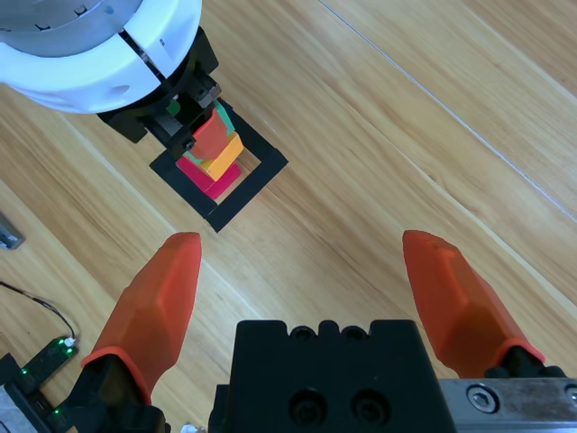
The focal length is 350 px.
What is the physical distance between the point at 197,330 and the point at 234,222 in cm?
11.2

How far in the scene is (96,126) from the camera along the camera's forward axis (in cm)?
37.1

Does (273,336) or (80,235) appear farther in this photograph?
(80,235)

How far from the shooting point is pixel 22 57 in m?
0.127

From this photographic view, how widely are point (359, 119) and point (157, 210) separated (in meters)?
0.228

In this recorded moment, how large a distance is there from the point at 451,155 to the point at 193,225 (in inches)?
10.69

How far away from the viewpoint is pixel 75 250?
1.167 ft

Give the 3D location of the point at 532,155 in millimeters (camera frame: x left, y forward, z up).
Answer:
(-249, 357, 70)

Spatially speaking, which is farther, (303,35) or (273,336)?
(303,35)

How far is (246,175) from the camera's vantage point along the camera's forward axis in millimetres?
361

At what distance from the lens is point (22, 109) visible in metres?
0.374

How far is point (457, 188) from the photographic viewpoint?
13.98 inches

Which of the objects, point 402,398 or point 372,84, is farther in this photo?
point 372,84

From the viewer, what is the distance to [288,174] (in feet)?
1.183

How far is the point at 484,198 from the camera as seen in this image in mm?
353

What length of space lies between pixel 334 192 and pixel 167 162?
17.4cm

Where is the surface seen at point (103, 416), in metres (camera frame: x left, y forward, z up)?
(0.039, 0.074, -0.041)

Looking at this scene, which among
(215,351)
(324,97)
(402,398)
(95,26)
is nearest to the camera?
(402,398)

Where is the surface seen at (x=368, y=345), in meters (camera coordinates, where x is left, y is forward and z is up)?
(-0.018, 0.077, -0.026)

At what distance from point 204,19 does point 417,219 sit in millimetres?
313

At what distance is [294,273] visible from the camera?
34.9cm

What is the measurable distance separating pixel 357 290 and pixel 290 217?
9.7 centimetres

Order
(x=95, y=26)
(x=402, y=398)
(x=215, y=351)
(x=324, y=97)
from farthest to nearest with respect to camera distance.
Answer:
(x=324, y=97) > (x=215, y=351) > (x=95, y=26) > (x=402, y=398)
